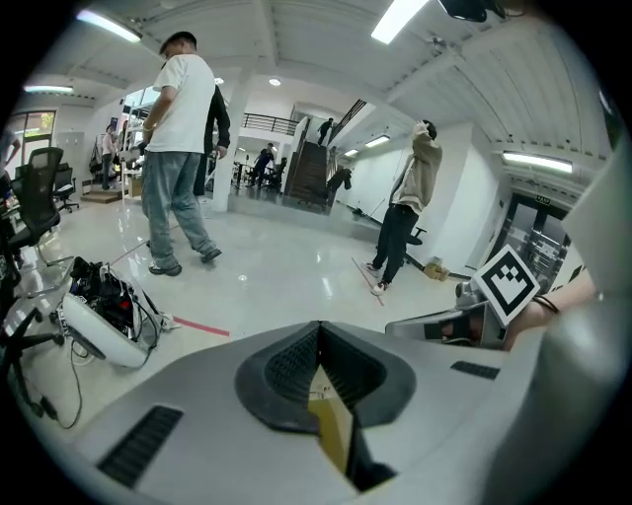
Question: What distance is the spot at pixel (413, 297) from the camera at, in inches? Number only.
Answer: 56

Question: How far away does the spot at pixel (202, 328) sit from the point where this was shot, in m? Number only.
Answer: 0.62

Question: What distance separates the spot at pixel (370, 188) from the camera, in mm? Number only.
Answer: 4354

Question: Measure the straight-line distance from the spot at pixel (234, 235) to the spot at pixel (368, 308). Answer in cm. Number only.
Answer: 167

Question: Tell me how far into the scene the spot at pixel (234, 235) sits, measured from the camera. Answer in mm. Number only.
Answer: 1689

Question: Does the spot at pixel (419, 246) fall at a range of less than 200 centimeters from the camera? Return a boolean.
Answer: false

